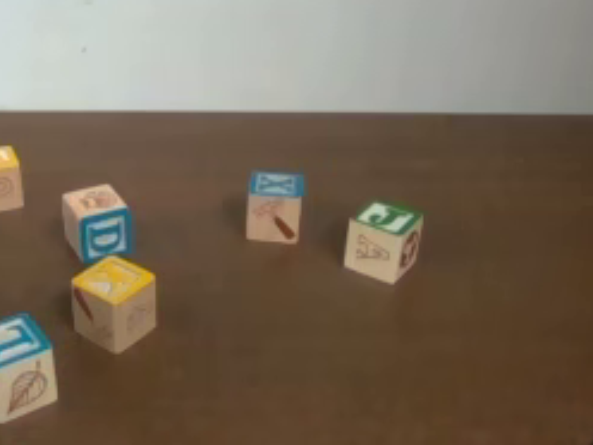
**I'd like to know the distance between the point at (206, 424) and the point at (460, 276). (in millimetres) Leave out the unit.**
181

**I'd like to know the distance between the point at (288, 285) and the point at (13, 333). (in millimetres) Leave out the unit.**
158

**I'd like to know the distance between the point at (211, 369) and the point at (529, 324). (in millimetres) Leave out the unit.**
165

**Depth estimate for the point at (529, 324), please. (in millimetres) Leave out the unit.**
421

